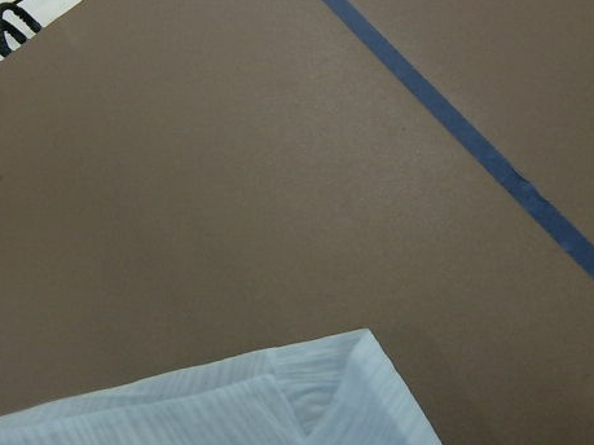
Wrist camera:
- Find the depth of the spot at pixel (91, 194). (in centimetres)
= 33.4
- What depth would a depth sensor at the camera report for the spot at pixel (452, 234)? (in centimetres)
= 26.5
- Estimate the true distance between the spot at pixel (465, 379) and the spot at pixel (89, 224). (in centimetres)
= 20.7
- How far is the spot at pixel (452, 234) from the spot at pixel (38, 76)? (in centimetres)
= 27.6
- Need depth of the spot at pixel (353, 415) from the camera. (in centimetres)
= 24.0
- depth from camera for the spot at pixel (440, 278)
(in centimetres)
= 26.1
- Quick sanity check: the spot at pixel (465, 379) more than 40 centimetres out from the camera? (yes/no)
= no
